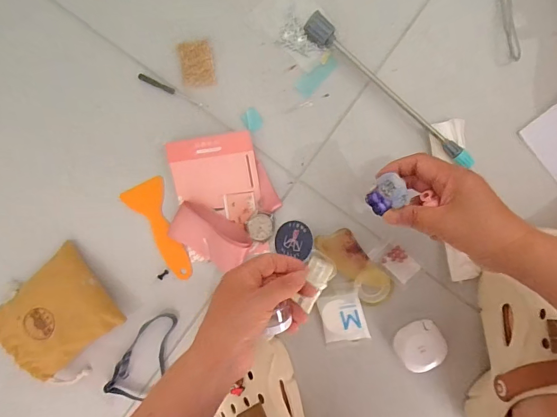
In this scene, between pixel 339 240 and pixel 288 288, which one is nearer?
pixel 288 288

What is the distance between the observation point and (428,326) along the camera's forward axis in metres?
0.434

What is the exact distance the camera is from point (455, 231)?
31.4cm

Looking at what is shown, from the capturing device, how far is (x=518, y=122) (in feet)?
1.350

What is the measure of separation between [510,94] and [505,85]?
0.011 meters

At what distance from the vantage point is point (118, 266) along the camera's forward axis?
0.459 metres

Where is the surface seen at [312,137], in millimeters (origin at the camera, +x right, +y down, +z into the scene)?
(38, -80, 429)

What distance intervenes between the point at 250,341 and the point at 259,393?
0.125 m

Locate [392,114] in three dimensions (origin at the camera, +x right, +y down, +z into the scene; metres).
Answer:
(0.125, -0.104, 0.418)

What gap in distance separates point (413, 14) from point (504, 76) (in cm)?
11.8

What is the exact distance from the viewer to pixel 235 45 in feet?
1.358

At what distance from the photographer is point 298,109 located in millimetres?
425

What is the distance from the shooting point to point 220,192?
43.3cm

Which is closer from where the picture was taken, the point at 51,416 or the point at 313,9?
the point at 313,9

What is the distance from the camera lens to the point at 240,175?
425 mm

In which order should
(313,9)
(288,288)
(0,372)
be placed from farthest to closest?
(0,372), (313,9), (288,288)

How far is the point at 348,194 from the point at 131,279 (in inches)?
11.01

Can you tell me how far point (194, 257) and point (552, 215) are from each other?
16.07 inches

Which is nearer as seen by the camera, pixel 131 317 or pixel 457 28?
pixel 457 28

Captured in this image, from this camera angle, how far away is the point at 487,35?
1.335 feet

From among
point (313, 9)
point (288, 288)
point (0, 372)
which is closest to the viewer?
point (288, 288)

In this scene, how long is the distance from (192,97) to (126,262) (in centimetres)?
21.2

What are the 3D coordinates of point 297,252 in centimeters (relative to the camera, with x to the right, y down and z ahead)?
(2.2, 4.9, 42.6)
